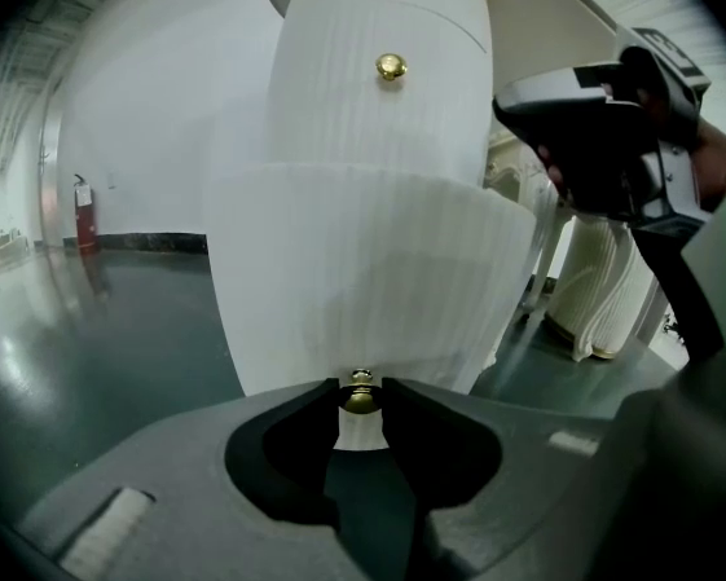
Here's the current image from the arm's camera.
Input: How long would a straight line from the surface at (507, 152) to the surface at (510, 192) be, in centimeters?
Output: 7.0 centimetres.
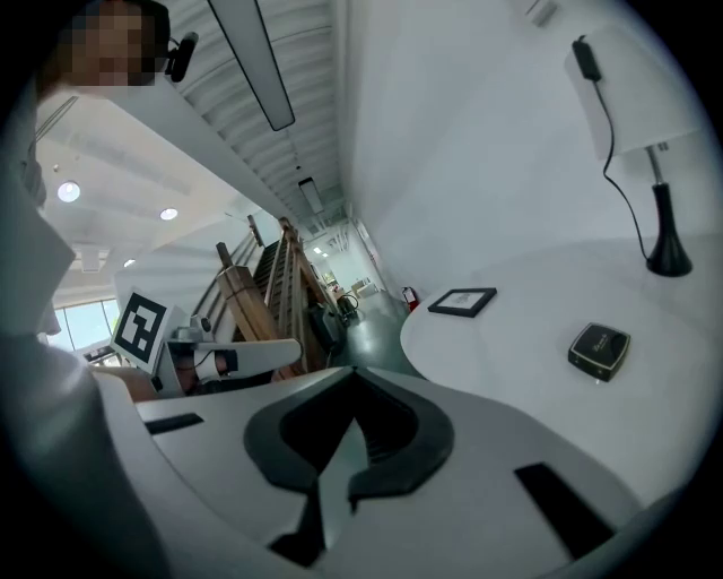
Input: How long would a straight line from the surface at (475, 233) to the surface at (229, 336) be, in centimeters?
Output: 306.2 centimetres.
